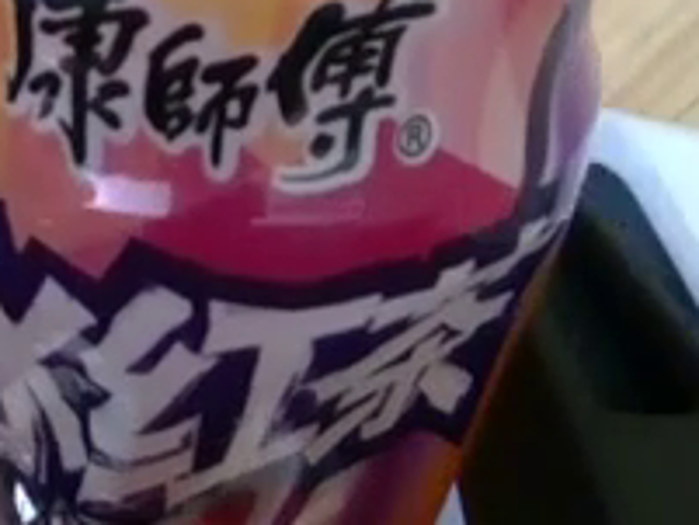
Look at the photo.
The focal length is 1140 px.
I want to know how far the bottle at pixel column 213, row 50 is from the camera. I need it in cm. 6
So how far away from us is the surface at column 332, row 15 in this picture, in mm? 64
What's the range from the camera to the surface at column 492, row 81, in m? 0.07
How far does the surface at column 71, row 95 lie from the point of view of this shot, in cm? 6
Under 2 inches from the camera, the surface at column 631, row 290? No
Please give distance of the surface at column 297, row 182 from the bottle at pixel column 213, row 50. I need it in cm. 1
